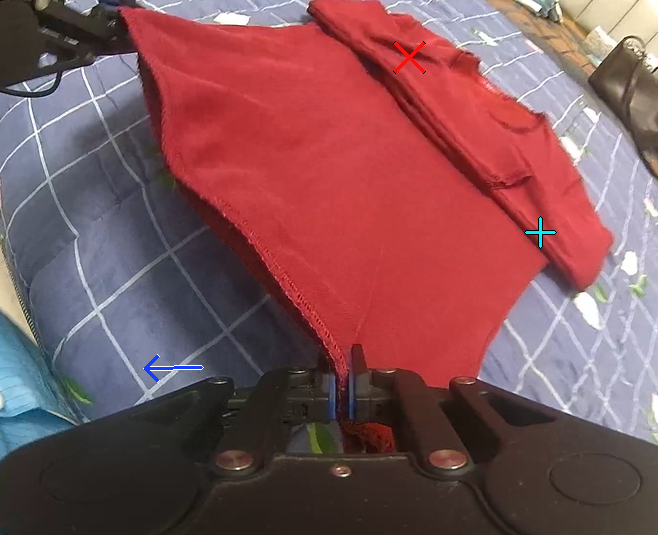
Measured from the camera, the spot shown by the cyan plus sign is 339 millimetres away.
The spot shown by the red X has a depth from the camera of 396 millimetres.
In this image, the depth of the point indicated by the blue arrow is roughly 208 millimetres.
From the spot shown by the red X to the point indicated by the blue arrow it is 437 millimetres.
